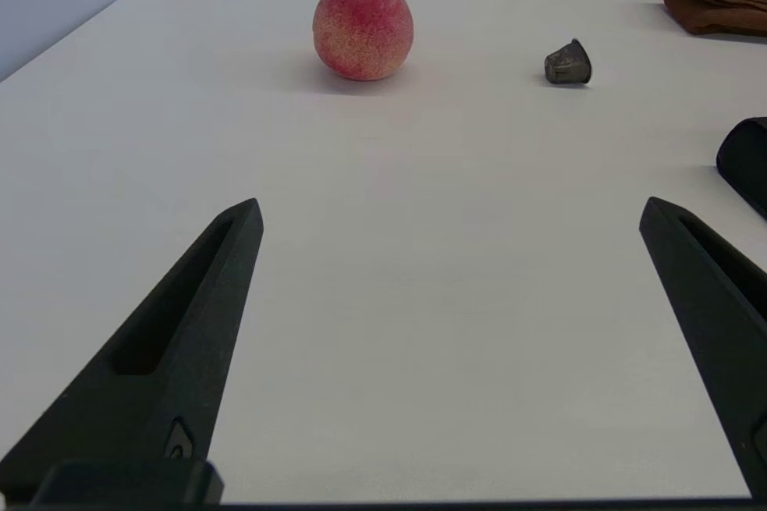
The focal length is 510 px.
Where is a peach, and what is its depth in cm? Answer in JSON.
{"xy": [362, 22], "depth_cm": 34.4}
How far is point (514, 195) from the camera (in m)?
0.289
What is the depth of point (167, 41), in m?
0.440
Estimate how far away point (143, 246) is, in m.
0.250
